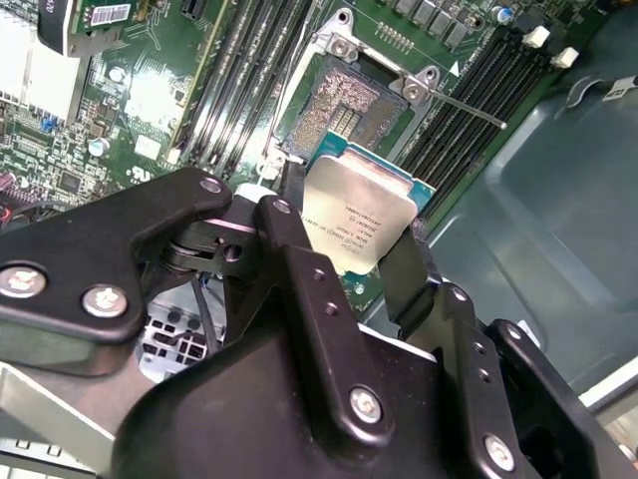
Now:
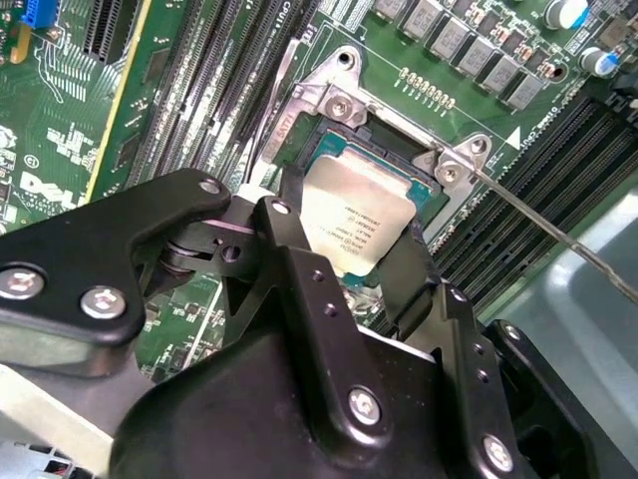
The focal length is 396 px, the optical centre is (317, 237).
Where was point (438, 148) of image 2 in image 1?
[404, 75]
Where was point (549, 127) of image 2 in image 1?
[476, 60]
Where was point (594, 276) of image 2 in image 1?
[514, 164]
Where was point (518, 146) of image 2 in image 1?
[458, 74]
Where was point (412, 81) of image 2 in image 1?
[386, 30]
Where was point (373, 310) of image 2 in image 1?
hidden
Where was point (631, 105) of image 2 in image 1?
[522, 40]
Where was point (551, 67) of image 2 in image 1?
[473, 19]
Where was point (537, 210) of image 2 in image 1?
[474, 120]
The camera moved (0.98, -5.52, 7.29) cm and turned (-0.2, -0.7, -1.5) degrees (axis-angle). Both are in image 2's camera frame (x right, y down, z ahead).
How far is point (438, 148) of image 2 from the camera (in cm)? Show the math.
Same point in image 1: (404, 75)
Lens distortion: small
With the camera's turn undone = (404, 75) rotated by (0.2, 0.7, 1.5) degrees = (413, 75)
Parallax in y = 75 - 148 = -73 px
Pixels from centre = 75 - 237 = -162 px
Depth = (focal length * move down - pixels from centre * move ahead) / parallax = (396 * (-5.52) - (-162) * 7.29) / (-73) = (-2185.92 - (-1180.98)) / (-73) = -1004.94 / (-73) = 13.8 cm
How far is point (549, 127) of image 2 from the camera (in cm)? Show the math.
Same point in image 1: (476, 60)
Lens distortion: small
With the camera's turn undone = (476, 60) rotated by (0.2, 0.7, 1.5) degrees = (487, 62)
Parallax in y = 62 - 127 = -65 px
Pixels from centre = 62 - 237 = -175 px
Depth = (focal length * move down - pixels from centre * move ahead) / parallax = (396 * (-5.52) - (-175) * 7.29) / (-65) = (-2185.92 - (-1275.75)) / (-65) = -910.17 / (-65) = 14.0 cm
